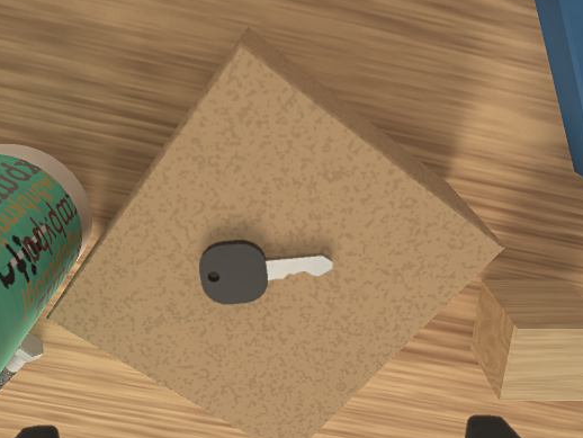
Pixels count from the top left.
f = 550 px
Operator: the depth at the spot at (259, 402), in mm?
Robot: 204 mm.
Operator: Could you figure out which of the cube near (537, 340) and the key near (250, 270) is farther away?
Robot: The cube.
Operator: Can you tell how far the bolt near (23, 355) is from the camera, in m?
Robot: 0.254 m.
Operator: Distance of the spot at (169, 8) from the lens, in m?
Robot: 0.209 m.
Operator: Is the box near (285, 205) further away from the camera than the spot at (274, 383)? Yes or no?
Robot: No.
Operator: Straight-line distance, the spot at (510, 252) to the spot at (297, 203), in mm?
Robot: 130 mm.
